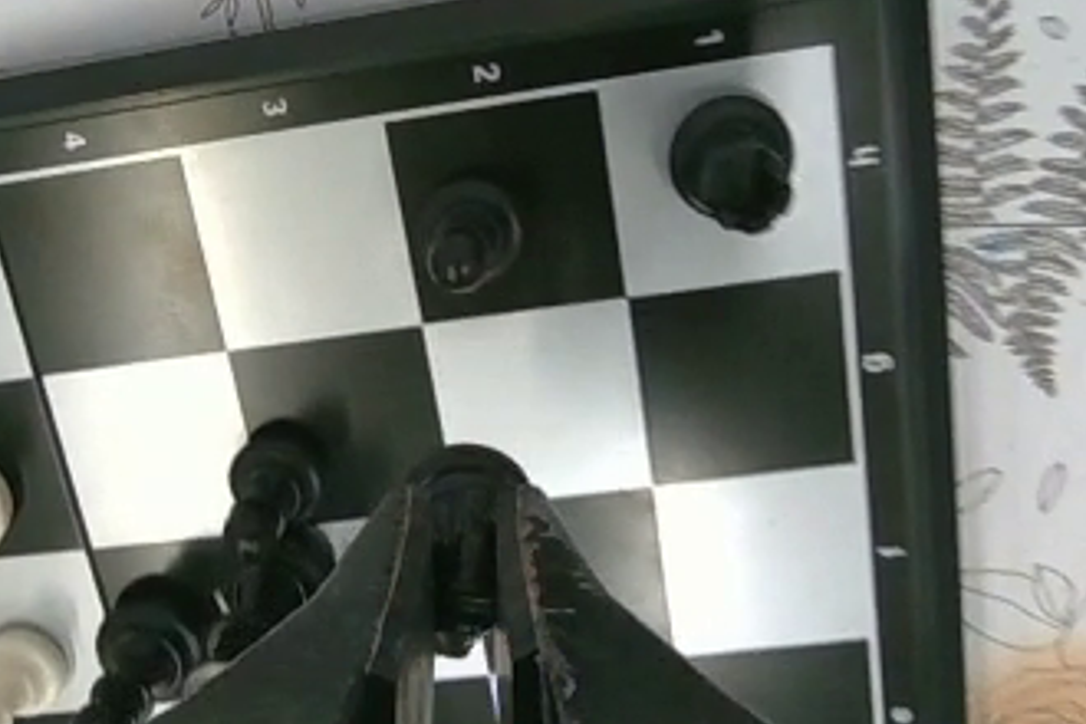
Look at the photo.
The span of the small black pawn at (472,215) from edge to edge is 0.014 m.
